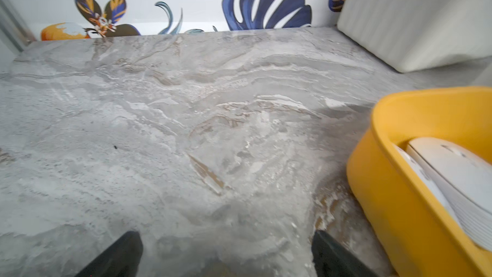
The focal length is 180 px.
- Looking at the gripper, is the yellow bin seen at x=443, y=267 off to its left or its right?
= right
